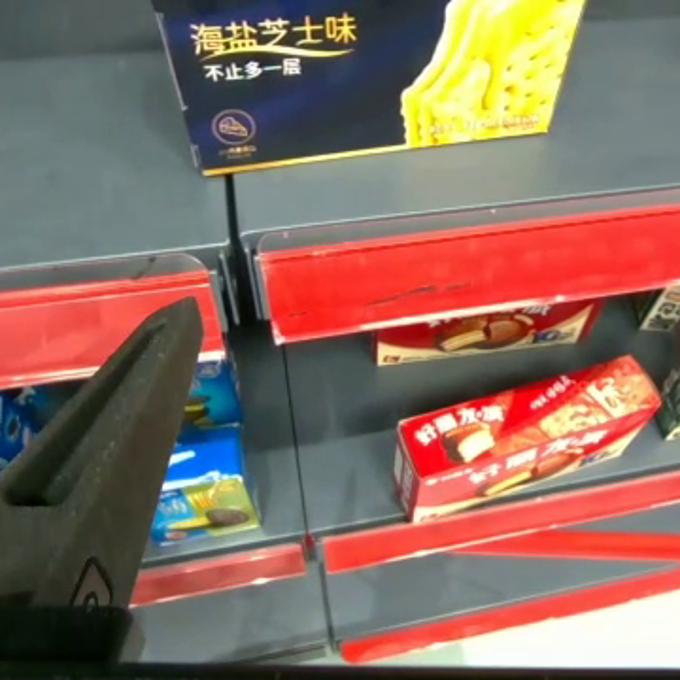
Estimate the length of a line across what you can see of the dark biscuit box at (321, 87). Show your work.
True span ≈ 15.1 cm
Edge pixels: (176, 87), (560, 87)
Apparent span = 560 − 176 = 384 px
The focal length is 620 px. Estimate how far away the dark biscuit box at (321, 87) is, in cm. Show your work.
Distance from the camera = focal length × true span / apparent span = 620 × 15.1 / 384 = 24.4 cm
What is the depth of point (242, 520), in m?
0.54
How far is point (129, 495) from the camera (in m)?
0.09
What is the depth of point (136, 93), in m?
0.32
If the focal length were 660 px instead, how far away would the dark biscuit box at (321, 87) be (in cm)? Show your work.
Distance from the camera = focal length × true span / apparent span = 660 × 15.1 / 384 = 26.0 cm
